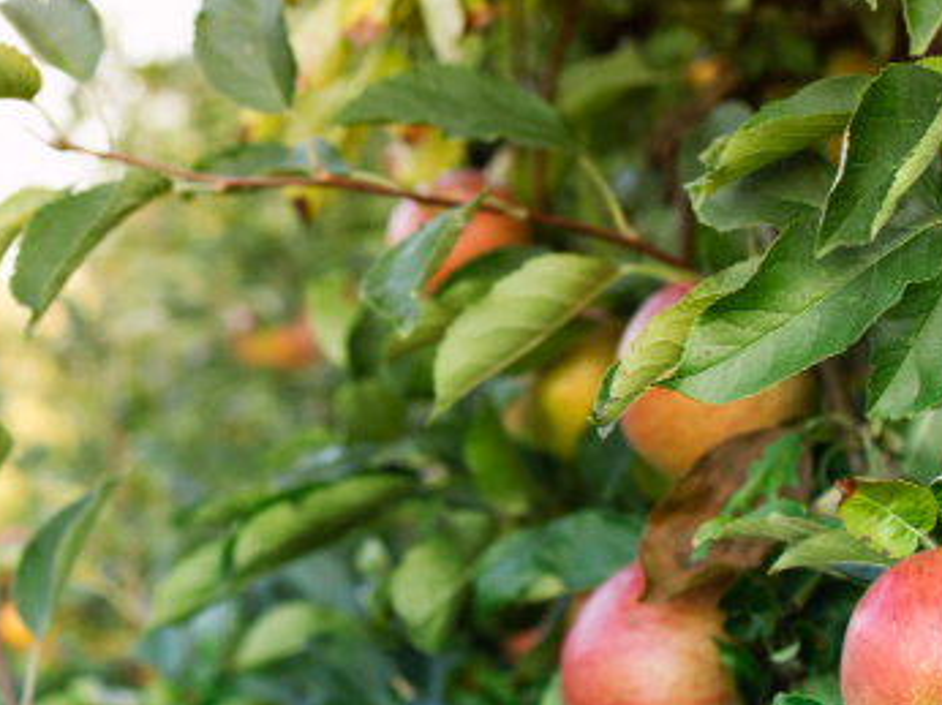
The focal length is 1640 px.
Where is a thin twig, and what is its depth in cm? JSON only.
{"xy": [371, 189], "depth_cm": 58.2}
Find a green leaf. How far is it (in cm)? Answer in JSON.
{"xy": [801, 311], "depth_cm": 41.7}
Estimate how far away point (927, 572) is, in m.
0.434
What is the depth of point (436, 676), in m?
0.779
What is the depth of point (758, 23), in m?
0.818
